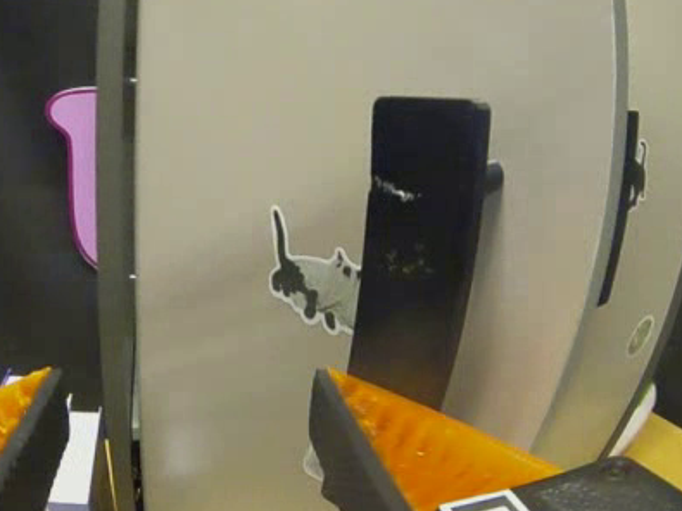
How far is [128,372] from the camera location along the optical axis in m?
0.34

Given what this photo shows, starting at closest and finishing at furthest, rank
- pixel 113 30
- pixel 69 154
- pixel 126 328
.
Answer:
1. pixel 113 30
2. pixel 126 328
3. pixel 69 154

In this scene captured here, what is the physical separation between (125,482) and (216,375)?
19.2 cm

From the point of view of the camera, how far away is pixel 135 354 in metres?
0.33

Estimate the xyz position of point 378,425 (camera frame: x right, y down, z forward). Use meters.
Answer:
(0.011, 0.048, 0.131)

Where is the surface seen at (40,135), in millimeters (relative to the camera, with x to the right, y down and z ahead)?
(-356, -154, 571)

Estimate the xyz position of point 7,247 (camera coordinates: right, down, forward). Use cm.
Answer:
(-41.2, 0.5, 60.5)

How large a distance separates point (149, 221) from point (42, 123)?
403 mm

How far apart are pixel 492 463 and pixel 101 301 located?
264mm

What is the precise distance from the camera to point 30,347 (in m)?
0.66

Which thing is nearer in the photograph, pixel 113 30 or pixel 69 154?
pixel 113 30

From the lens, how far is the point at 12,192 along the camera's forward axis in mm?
583

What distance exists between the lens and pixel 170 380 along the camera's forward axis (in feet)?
1.01

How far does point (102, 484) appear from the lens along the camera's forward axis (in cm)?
43.5

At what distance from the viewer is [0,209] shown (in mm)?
584

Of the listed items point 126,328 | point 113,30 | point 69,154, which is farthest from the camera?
point 69,154

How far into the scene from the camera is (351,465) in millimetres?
118

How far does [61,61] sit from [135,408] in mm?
461

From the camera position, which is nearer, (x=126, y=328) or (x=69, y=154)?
(x=126, y=328)

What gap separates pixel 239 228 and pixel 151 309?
105mm

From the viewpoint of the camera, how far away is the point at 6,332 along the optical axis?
2.110ft

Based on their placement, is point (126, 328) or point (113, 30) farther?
point (126, 328)
